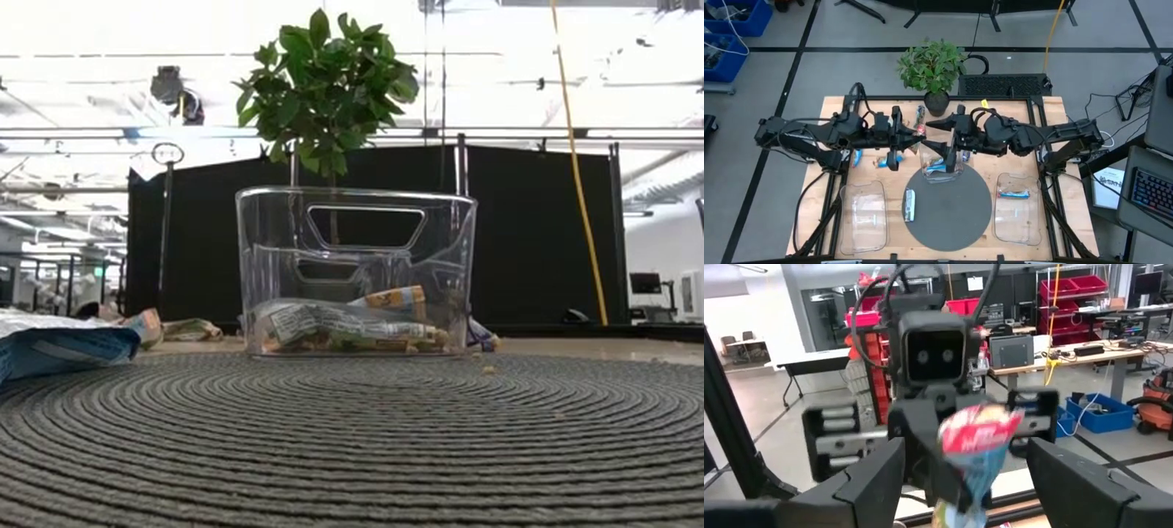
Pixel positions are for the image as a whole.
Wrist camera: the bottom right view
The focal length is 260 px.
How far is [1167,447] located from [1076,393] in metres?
0.940

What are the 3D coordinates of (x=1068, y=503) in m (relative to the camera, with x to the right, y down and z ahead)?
(0.039, 0.032, 0.076)

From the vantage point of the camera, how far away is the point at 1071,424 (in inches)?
98.24

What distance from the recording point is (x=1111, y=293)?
194.15 inches

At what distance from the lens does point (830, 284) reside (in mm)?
4520

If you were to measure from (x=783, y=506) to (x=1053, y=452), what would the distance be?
0.259ft

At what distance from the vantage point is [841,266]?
4477mm

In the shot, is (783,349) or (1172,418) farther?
(783,349)

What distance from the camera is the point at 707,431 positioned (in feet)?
9.813

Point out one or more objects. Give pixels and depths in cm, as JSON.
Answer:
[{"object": "bar", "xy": [976, 438], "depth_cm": 10.4}]

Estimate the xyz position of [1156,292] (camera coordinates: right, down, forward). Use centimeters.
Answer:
(297.5, -140.6, 353.9)

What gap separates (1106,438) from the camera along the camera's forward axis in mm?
2365

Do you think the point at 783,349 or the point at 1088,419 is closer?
the point at 1088,419

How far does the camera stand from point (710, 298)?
4515mm

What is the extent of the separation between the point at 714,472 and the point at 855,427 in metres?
3.259

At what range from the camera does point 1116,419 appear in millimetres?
2450

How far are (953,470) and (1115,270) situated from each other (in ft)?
20.598

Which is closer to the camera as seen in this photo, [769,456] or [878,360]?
[878,360]
